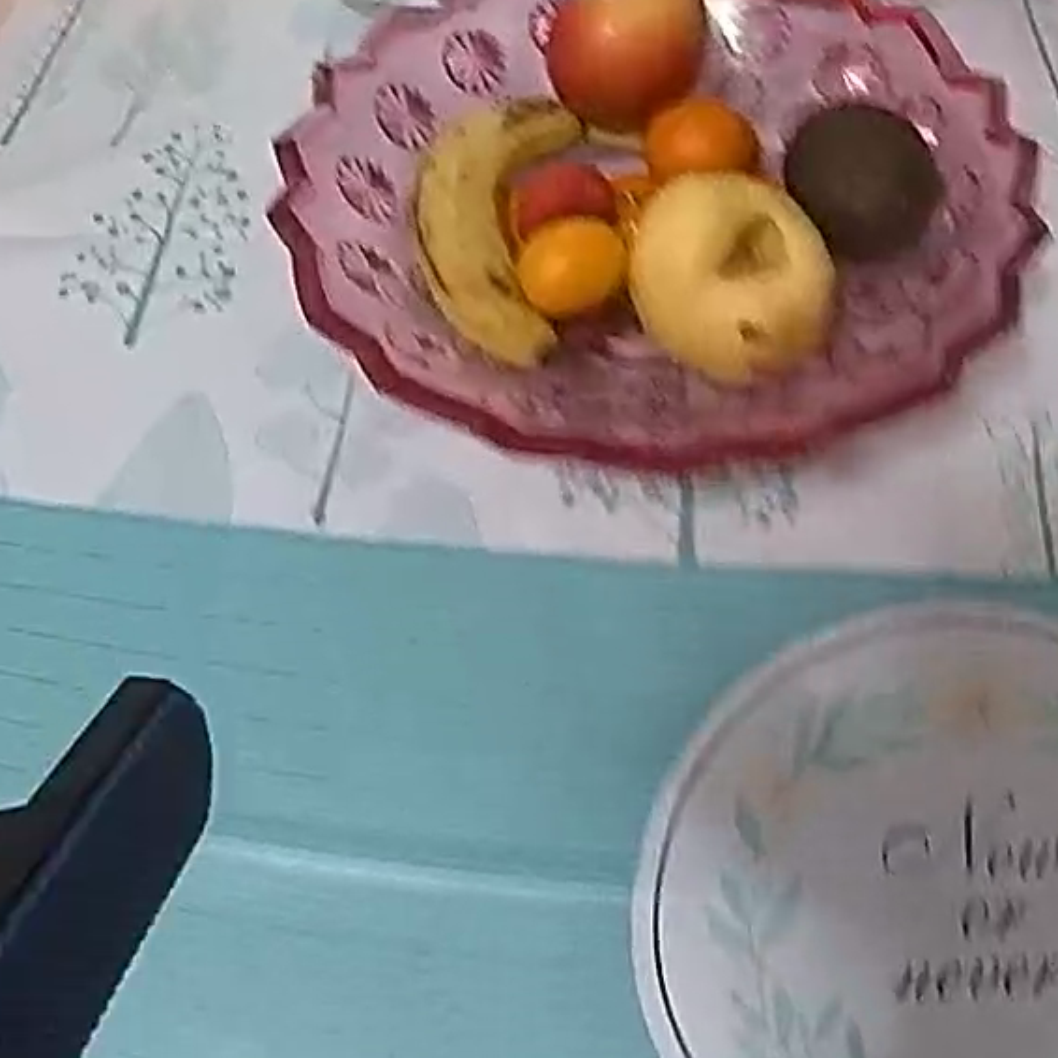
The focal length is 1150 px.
Q: From the camera's spot, on which side of the red apple at x=621, y=38 should I tell someone to look for the dark avocado at x=857, y=182, left or right? Return JSON.
A: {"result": "right"}
Q: To crop away whatever lies beyond the yellow apple at x=728, y=273, on the side opposite the banana at x=470, y=227, which edge of the image would you trim, left or right? Return JSON.
A: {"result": "right"}
Q: To approach the dark avocado at x=857, y=182 from the side away from the banana at x=470, y=227, do I come in from the left or right, in the camera view? Return JSON.
A: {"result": "right"}
Q: If you guide a person facing the camera toward the yellow apple at x=728, y=273 by clock directions, with 12 straight ahead, is it closer to 9 o'clock or 3 o'clock? Return JSON.
A: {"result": "9 o'clock"}
